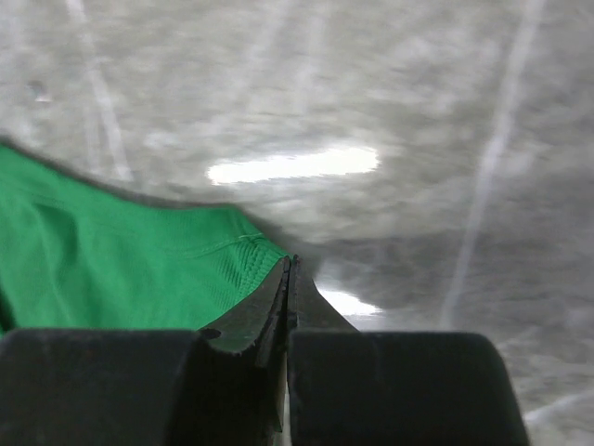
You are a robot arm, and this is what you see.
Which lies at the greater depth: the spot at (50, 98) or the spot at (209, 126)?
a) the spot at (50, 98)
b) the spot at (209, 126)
a
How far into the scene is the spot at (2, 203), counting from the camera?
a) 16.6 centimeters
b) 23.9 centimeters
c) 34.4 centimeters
b
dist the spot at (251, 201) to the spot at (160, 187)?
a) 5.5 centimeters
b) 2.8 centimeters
a
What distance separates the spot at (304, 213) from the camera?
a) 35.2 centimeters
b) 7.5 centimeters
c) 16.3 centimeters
c
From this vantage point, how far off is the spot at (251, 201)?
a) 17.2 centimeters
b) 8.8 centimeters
a
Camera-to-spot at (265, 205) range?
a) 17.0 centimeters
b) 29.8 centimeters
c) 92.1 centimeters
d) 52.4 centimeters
a
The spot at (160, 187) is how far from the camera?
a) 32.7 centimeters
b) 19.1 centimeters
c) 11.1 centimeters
b
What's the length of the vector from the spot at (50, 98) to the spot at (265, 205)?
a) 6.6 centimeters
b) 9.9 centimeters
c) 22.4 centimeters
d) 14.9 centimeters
d
